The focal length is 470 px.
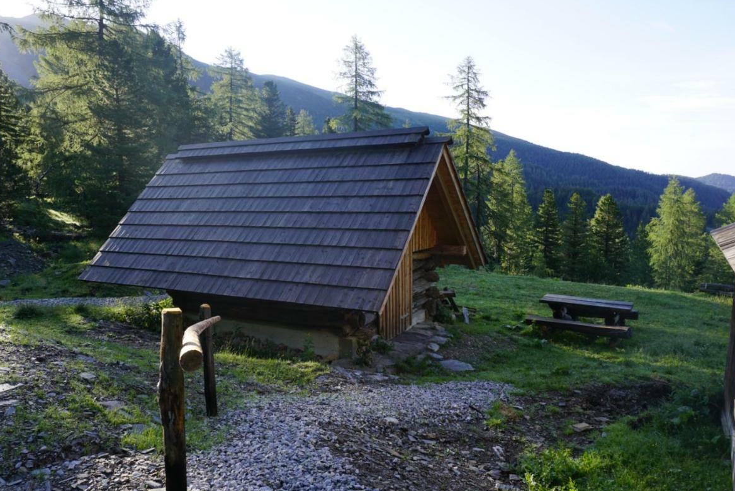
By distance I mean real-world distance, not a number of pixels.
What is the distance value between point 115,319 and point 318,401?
7.46 metres

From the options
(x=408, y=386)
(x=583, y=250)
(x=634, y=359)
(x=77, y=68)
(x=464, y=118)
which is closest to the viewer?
(x=408, y=386)

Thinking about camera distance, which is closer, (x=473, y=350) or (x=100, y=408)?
(x=100, y=408)

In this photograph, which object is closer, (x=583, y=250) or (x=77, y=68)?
(x=77, y=68)

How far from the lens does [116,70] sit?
70.1 feet

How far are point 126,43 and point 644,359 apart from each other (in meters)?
26.1

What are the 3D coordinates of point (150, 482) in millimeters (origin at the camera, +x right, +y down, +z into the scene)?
(-1936, 2119, 4249)

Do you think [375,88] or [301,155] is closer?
[301,155]

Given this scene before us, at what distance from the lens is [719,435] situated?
20.9 feet

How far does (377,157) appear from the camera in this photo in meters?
11.3

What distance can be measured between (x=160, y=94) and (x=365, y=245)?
2065 centimetres

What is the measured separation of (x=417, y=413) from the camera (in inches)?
281

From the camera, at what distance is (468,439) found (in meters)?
6.53

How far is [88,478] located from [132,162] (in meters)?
19.5

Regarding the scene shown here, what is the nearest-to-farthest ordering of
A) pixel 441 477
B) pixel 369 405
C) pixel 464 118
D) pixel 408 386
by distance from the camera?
pixel 441 477 → pixel 369 405 → pixel 408 386 → pixel 464 118

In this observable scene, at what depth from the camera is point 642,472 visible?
5.56m

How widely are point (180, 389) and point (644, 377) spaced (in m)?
9.24

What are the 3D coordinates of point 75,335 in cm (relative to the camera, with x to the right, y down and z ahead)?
(-595, 183, 979)

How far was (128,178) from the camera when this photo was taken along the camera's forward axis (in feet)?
69.3

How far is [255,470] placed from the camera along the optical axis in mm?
4537

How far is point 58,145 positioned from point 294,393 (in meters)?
21.7

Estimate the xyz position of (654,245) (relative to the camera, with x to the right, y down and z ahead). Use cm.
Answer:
(2878, -3, 4692)

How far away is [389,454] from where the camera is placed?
550cm
